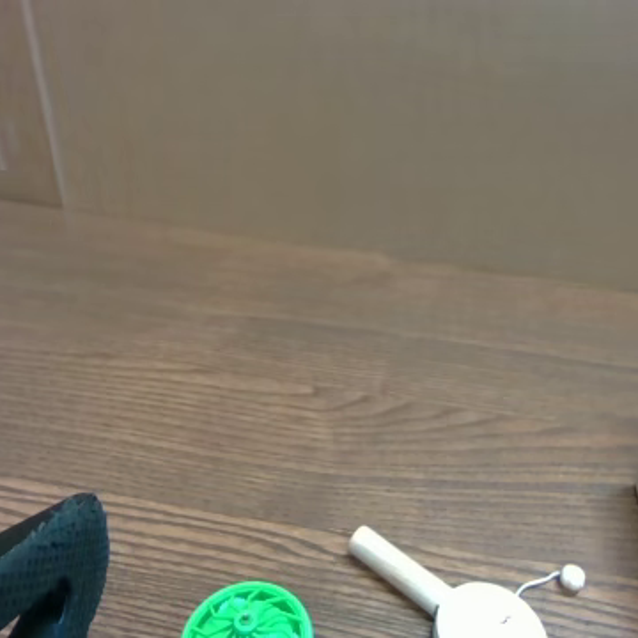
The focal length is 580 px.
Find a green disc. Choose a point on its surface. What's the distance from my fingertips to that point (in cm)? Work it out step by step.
Where the fingertips would meet: at (386, 524), depth ≈ 9.5 cm
Green disc: at (254, 610), depth ≈ 23.5 cm
Ahead = object depth - fingertip depth = 23.5 - 9.5 = 14.0 cm
Right of the fingertips ≈ -5.6 cm
Down from the fingertips ≈ 8.5 cm
Distance = √(ahead² + right² + down²) = √(14.0² + (-5.6)² + 8.5²) = 17.3 cm
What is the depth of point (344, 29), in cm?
51.9
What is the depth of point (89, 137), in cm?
59.4
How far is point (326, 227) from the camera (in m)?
0.616
